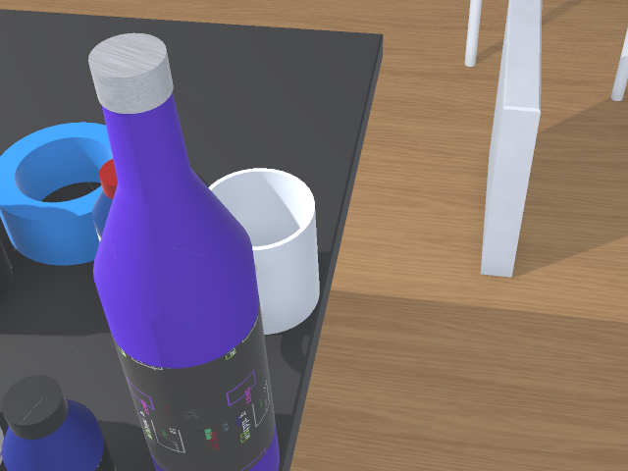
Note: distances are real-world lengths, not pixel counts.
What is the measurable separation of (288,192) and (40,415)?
9.80 inches

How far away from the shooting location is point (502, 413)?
159.2 centimetres

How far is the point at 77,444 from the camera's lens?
0.460 metres

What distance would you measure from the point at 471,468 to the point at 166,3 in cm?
168.6

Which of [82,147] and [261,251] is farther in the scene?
[82,147]

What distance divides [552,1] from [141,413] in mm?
2326

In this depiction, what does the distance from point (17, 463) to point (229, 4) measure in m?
2.282

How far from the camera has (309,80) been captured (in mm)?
836

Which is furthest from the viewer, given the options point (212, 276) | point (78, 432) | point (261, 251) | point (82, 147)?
point (82, 147)

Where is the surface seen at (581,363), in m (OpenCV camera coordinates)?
(0.496, 0.238, 1.661)

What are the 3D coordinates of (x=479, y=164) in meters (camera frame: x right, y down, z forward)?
(0.381, -0.164, 2.062)

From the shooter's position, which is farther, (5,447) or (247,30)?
(247,30)

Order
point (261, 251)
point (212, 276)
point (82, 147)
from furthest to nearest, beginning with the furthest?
point (82, 147), point (261, 251), point (212, 276)

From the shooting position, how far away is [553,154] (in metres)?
2.075

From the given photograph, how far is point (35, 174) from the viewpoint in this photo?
2.357 ft

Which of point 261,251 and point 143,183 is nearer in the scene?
point 143,183

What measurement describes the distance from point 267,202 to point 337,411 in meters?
1.029

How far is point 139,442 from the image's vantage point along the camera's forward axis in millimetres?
571

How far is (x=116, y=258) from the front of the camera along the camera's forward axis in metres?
0.397

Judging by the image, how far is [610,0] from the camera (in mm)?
2527

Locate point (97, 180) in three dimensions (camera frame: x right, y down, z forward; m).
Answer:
(-0.181, -0.046, 0.746)

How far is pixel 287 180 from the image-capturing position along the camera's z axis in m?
0.617

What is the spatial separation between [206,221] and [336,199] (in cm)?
33.4
